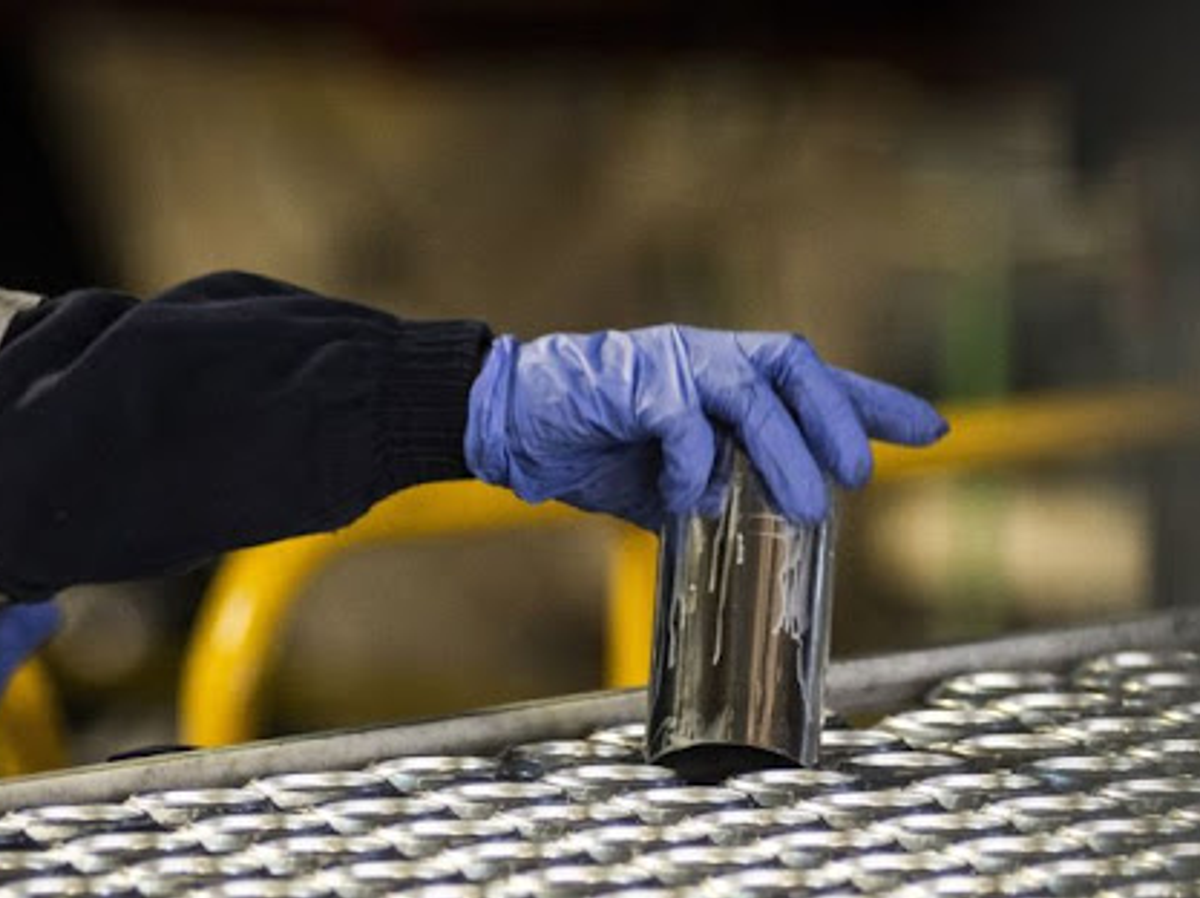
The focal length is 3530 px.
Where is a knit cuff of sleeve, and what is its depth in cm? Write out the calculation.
Position in the image: (427, 401)
Edges: (407, 484), (447, 320)
Size in the image = √((447 − 407)² + (484 − 320)²) = 169 px
Actual size ≈ 6.5 cm
Distance = focal length × actual size / size in the image = 3530 × 6.5 / 169 = 135.8 cm
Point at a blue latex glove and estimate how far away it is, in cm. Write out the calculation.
Position in the image: (674, 413)
Edges: (467, 418), (945, 424)
Size in the image = √((945 − 467)² + (424 − 418)²) = 478 px
Actual size ≈ 18.6 cm
Distance = focal length × actual size / size in the image = 3530 × 18.6 / 478 = 137.4 cm
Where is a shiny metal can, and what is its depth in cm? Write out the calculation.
Position in the image: (741, 637)
Edges: (723, 778), (749, 459)
Size in the image = √((749 − 723)² + (778 − 459)²) = 320 px
Actual size ≈ 12.0 cm
Distance = focal length × actual size / size in the image = 3530 × 12.0 / 320 = 132.4 cm
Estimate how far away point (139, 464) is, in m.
1.352
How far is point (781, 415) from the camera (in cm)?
134.8
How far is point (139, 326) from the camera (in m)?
1.349
